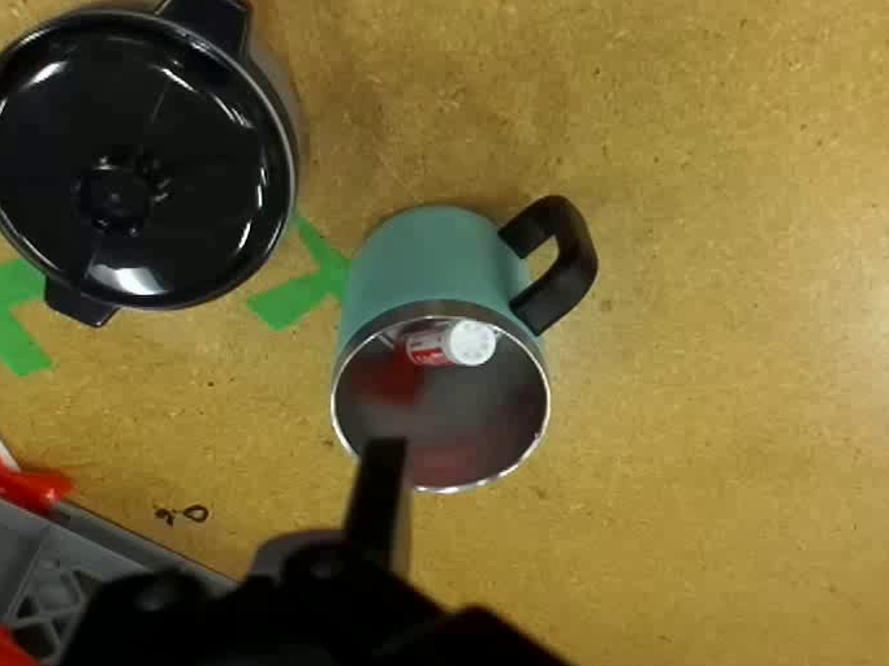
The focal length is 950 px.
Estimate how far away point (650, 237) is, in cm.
47.9
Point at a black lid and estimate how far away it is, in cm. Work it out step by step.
Pixel: (129, 126)
Edges: (74, 288), (188, 29)
Size in the image = sqrt((188 - 74)^2 + (288 - 29)^2) = 283 px
Actual size: about 11.6 cm
Distance = focal length * actual size / size in the image = 950 * 11.6 / 283 = 38.9 cm
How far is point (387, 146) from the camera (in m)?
0.446
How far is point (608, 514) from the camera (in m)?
0.573
